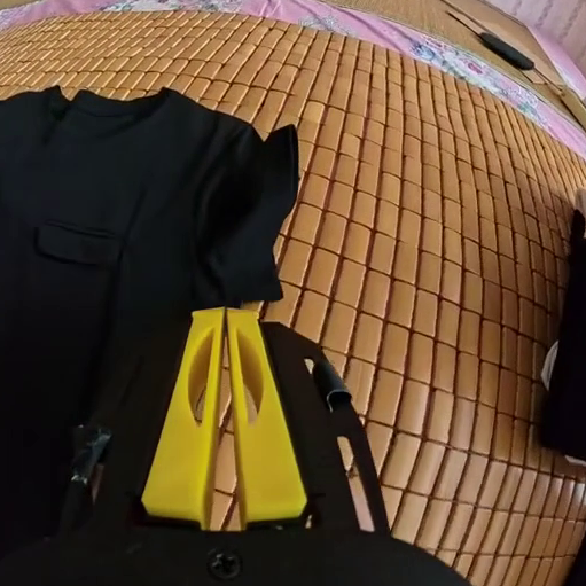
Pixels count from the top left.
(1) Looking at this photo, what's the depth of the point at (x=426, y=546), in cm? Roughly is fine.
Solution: 17 cm.
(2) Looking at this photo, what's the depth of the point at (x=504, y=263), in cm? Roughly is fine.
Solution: 27 cm.
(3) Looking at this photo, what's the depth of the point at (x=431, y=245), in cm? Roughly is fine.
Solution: 26 cm.
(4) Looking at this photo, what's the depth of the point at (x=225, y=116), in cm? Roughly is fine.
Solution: 28 cm.
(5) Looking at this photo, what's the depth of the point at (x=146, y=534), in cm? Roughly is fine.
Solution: 4 cm.
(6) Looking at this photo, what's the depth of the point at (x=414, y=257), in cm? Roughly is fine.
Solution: 25 cm.
